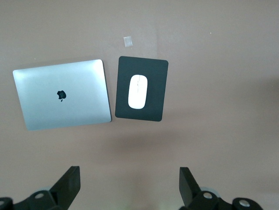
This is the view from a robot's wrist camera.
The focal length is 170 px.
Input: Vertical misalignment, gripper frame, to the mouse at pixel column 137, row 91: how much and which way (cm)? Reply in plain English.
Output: On the wrist cam picture, the mouse at pixel column 137, row 91 is away from where the fingers aim, vertically, by 7.7 cm up.
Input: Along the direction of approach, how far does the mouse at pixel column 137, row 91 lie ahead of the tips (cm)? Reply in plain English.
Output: Counting only the direction the gripper points, the mouse at pixel column 137, row 91 is ahead of the jaw tips by 40.3 cm.
